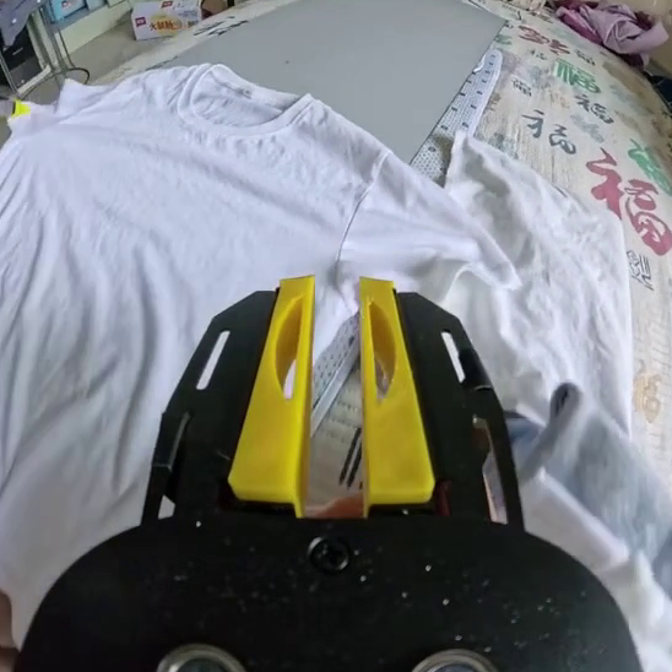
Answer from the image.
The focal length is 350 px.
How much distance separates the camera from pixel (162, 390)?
Approx. 28 cm
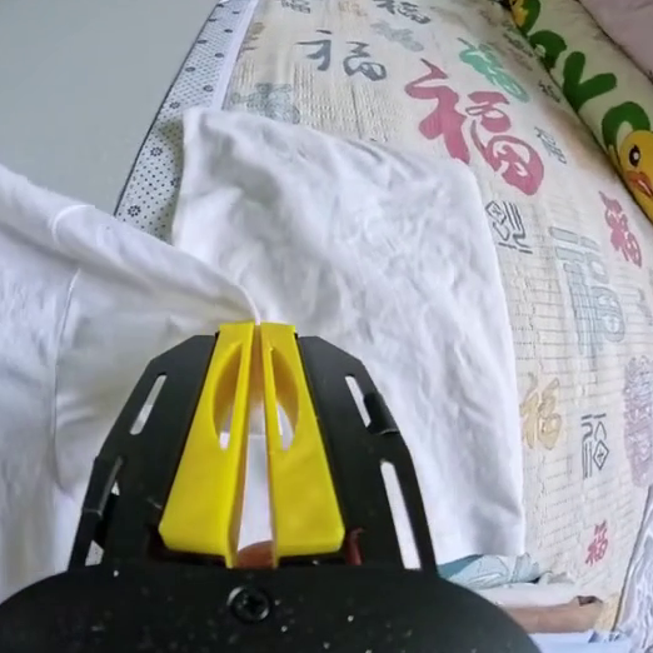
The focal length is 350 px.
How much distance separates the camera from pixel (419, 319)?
Approx. 26 cm
